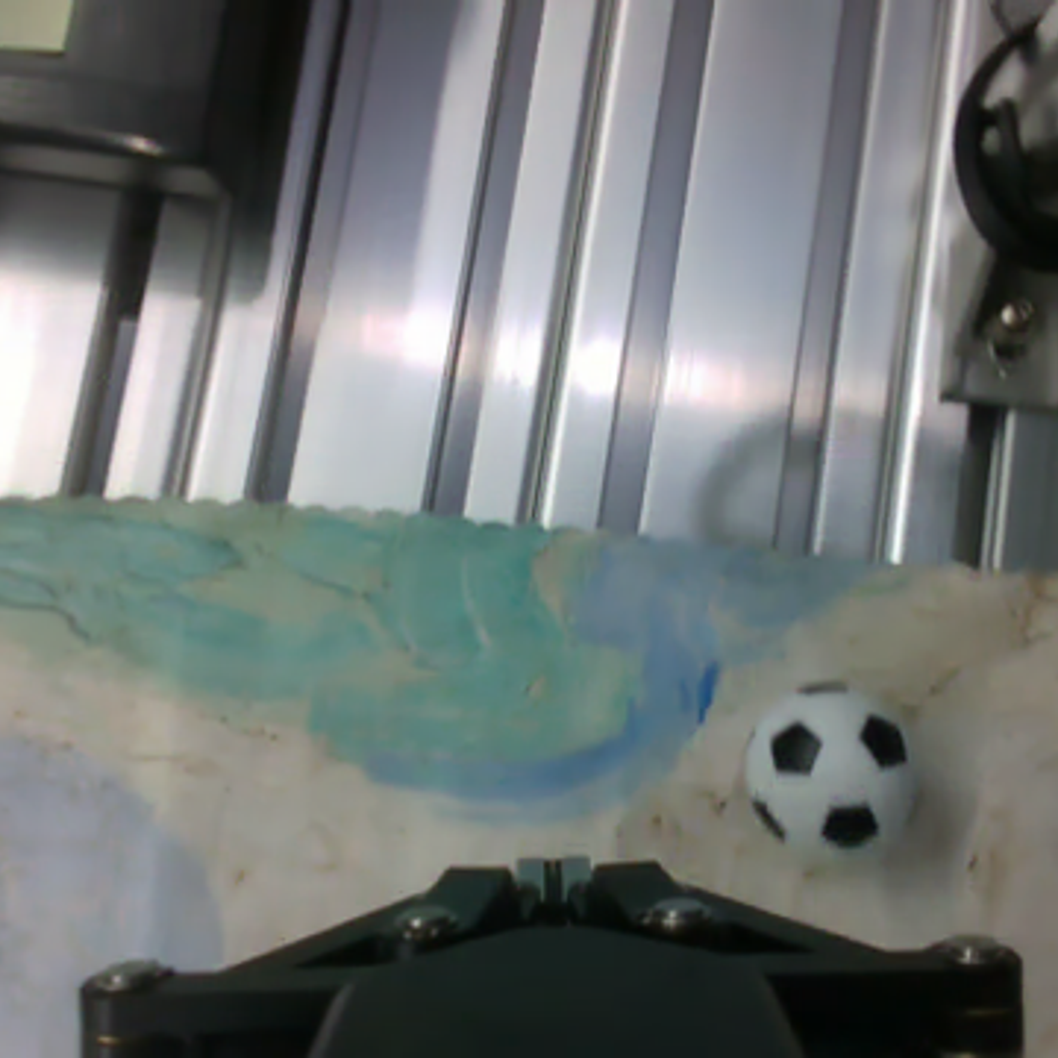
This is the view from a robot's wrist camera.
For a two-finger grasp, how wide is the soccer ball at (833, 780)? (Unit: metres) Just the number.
0.032

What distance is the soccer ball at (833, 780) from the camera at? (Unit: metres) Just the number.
0.255

